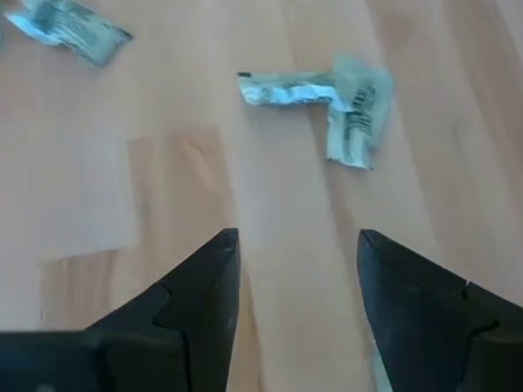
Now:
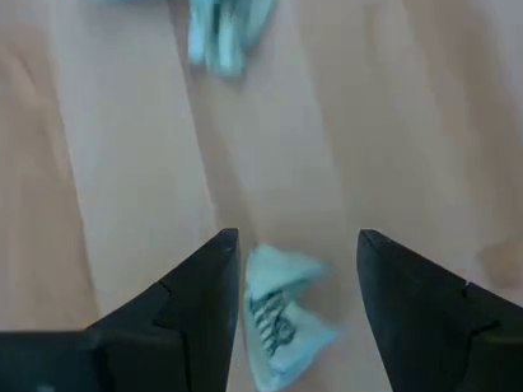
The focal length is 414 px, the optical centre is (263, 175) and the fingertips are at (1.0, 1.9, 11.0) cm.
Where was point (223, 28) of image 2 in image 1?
[353, 132]
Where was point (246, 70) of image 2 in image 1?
[368, 164]
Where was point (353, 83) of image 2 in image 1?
[448, 178]
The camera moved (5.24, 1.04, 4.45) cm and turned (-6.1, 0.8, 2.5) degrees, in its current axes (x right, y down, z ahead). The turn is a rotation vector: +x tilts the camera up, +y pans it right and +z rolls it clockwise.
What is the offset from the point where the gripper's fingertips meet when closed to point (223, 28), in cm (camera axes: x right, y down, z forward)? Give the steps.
Same point in image 1: (353, 132)
Lens distortion: small
Corrected for the turn = (353, 132) rotated by (6.1, -0.8, -2.5) degrees = (346, 83)
Disparity in x = 346 - 223 = 123 px
Pixels from centre = 346 - 263 = 83 px
Depth = (focal length * move right - pixels from centre * move ahead) / disparity = (414 * 5.24 - 83 * 4.45) / 123 = (2169.36 - 369.35) / 123 = 1800.01 / 123 = 14.6 cm
Right of the camera = (x - centre x) * depth / focal length = (223 - 263) * 14.6 / 414 = -1.4 cm
Down from the camera = (y - centre y) * depth / focal length = (28 - 175) * 14.6 / 414 = -5.2 cm
Offset = (right, down, depth) - fingertips = (-1.4, -5.2, 14.6) - (1.0, 1.9, 11.0) = (-2.4, -7.1, 3.6) cm
If I closed now, would that point be between the fingertips? no
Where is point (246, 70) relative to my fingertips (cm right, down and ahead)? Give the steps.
Same point in image 1: (368, 164)
Lens distortion: small
Corrected for the turn = (368, 164) rotated by (6.1, -0.8, -2.5) degrees = (361, 115)
Disparity in x = 361 - 246 = 115 px
Pixels from centre = 361 - 263 = 98 px
Depth = (focal length * move right - pixels from centre * move ahead) / disparity = (414 * 5.24 - 98 * 4.45) / 115 = (2169.36 - 436.1) / 115 = 1733.26 / 115 = 15.1 cm
Right of the camera = (x - centre x) * depth / focal length = (246 - 263) * 15.1 / 414 = -0.6 cm
Down from the camera = (y - centre y) * depth / focal length = (70 - 175) * 15.1 / 414 = -3.8 cm
Offset = (right, down, depth) - fingertips = (-0.6, -3.8, 15.1) - (1.0, 1.9, 11.0) = (-1.6, -5.7, 4.1) cm
If I closed now, would that point be between the fingertips? no
